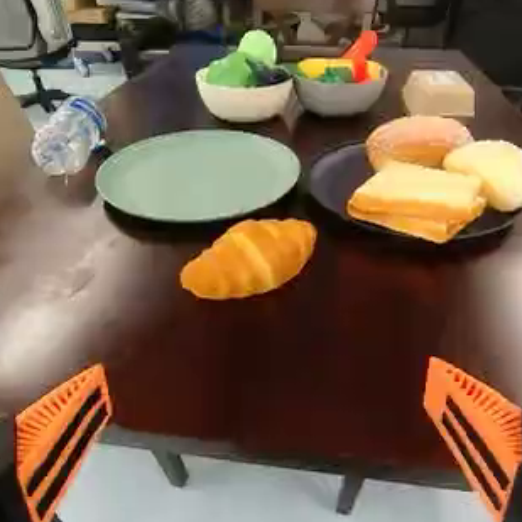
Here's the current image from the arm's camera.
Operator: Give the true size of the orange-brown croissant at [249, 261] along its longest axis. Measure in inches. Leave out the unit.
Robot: 4.6
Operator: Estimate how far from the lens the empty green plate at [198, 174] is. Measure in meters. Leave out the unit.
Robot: 0.532
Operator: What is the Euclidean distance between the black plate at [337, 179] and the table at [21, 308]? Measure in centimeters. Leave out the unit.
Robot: 37.5
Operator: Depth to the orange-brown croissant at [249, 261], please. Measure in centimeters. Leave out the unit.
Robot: 34.3
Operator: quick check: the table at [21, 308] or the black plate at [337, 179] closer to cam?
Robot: table
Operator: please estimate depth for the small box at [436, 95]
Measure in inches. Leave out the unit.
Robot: 24.0
